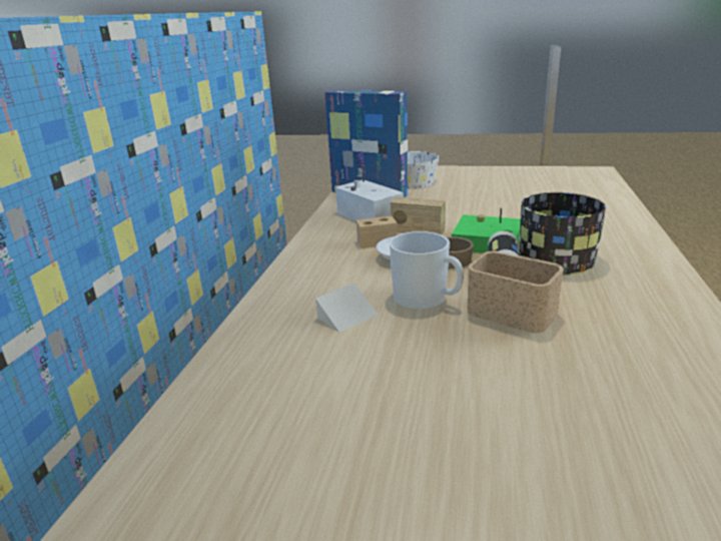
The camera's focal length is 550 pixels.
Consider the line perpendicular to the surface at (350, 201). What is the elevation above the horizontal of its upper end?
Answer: Approximately 0 degrees.
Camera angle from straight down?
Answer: Approximately 65 degrees.
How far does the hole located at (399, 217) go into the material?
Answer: Approximately 0.7 inches.
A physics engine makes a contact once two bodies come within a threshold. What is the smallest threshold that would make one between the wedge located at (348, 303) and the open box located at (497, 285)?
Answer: Approximately 5.4 inches.
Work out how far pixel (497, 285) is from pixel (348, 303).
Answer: Approximately 8.9 inches.
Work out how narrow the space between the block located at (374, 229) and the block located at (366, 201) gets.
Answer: Approximately 2.1 inches.
